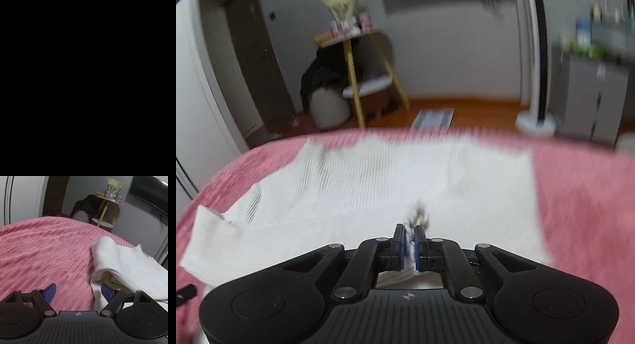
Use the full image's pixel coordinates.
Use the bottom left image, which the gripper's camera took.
Could you check which is nearer to the camera, the bed at column 28, row 256 or the yellow-legged side table at column 103, row 214?
Answer:
bed
Could you check which is nearer to the camera, the spot at column 96, row 187 or the spot at column 69, row 276?
Answer:
spot at column 69, row 276
Could you check which is nearer to the camera, the spot at column 136, row 232 or the spot at column 88, row 254?
Answer:
spot at column 88, row 254
Could you check which is nearer to the camera, the spot at column 7, row 197 or the spot at column 133, row 276?
Answer:
spot at column 133, row 276
How far does the spot at column 69, row 276 sit from the yellow-legged side table at column 103, row 214? Report lengths in cm.
Answer:
139.8
Give me the depth of the spot at column 54, row 280. Report lengths in cm.
Answer:
17.9
